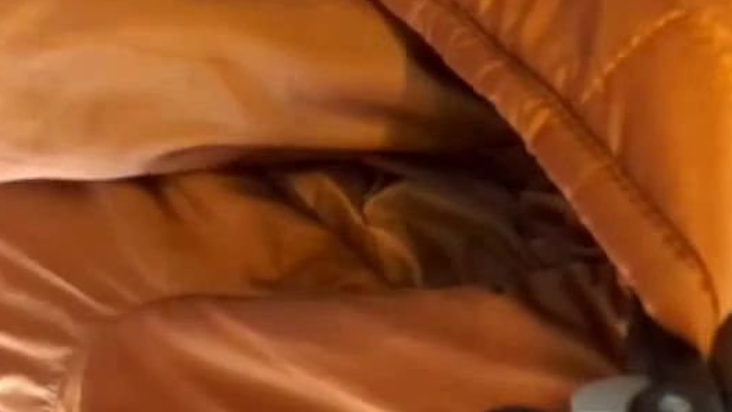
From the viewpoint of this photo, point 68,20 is 7.7 inches away.
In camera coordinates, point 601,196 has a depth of 5.8 inches.
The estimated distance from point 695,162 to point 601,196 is 0.6 inches.
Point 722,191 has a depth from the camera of 5.5 inches.
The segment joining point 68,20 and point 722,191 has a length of 4.8 inches.
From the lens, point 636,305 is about 6.0 inches away.
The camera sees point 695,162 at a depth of 5.5 inches.
